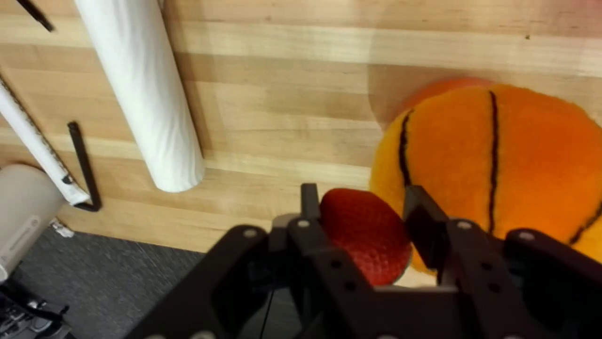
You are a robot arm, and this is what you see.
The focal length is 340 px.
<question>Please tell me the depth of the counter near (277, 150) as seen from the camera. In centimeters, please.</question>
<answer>About 34.7 cm</answer>
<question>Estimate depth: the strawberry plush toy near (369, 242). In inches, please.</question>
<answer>About 5.6 in</answer>
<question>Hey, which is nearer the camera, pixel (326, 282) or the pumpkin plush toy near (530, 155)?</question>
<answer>Pixel (326, 282)</answer>
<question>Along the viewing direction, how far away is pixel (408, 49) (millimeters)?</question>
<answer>About 252 mm</answer>
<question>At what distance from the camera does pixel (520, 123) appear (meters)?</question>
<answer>About 0.170 m</answer>
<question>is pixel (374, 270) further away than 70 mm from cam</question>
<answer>Yes</answer>
